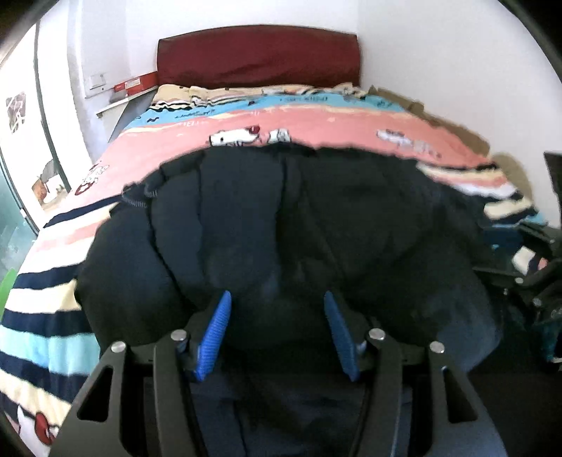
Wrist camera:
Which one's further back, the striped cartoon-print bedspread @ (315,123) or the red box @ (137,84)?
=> the red box
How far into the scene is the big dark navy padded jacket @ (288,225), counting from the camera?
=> 15.1 cm
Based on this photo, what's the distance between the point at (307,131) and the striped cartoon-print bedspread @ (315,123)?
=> 11.1 cm
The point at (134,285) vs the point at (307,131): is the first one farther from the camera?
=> nope
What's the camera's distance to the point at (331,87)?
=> 127.2 cm
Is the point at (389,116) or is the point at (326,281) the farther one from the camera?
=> the point at (389,116)
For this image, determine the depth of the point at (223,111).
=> 79.3 cm
